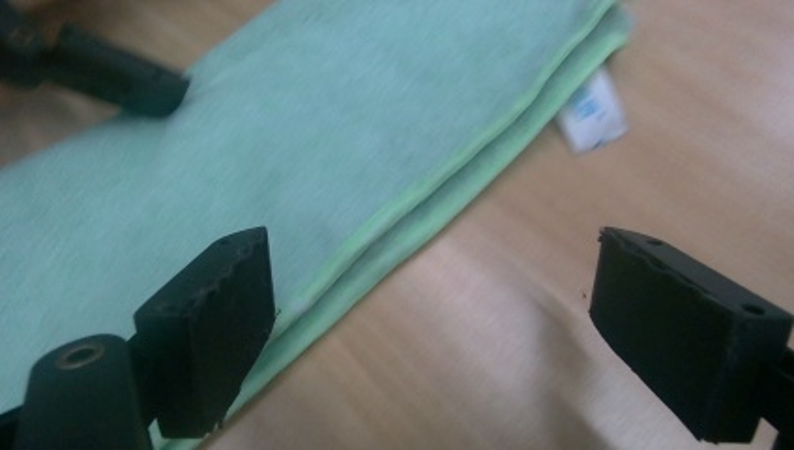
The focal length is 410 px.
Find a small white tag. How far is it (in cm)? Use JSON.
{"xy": [590, 119], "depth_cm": 14.3}
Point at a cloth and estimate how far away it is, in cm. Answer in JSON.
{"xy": [366, 107], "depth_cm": 14.9}
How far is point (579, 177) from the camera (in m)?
0.138
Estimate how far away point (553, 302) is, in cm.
11.9
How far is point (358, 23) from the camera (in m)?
0.165
